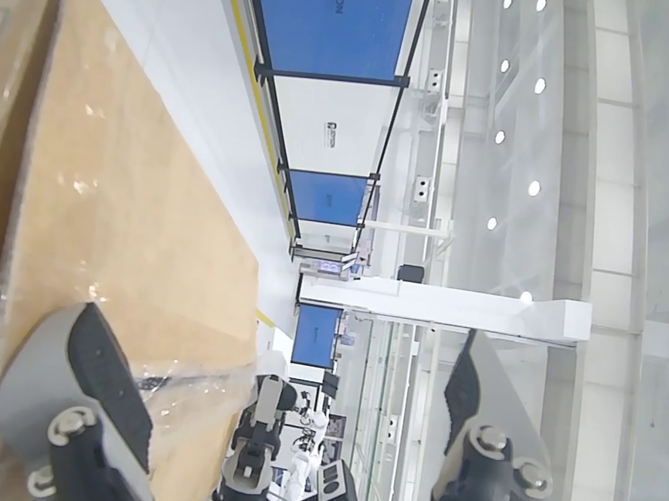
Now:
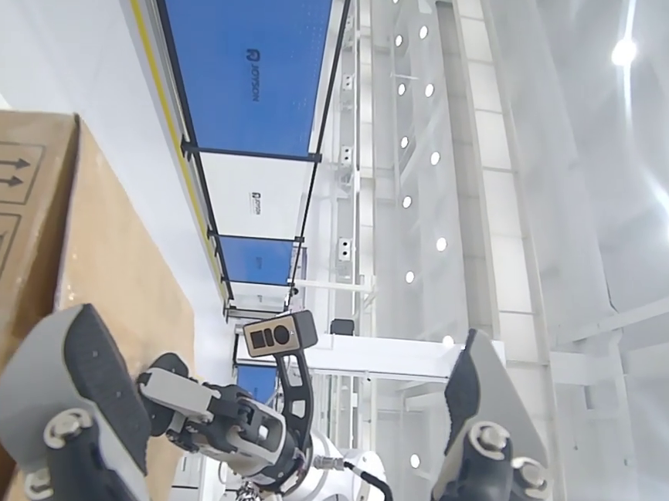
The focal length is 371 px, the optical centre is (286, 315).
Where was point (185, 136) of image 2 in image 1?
[259, 57]
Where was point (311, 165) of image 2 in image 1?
[396, 91]
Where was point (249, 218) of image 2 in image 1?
[323, 152]
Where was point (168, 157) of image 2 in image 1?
[239, 82]
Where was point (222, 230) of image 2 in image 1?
[292, 164]
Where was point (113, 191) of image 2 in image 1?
[140, 98]
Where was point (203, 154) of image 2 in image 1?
[277, 78]
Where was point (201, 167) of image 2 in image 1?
[274, 92]
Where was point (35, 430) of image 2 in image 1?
on the gripper
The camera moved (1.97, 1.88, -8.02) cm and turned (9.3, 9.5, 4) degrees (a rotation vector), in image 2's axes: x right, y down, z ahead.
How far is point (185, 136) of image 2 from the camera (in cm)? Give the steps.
Same point in image 1: (259, 57)
Lens distortion: too large to triangulate
Depth by eye ≈ 299.7 cm
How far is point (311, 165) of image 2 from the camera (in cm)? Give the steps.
Same point in image 1: (396, 91)
Lens distortion: small
Without the rotation = (396, 91) rotated by (-9.3, -9.5, -4) degrees = (314, 167)
Shift in x = 314 - 311 = 3 px, too small to triangulate
Depth by eye ≈ 321.0 cm
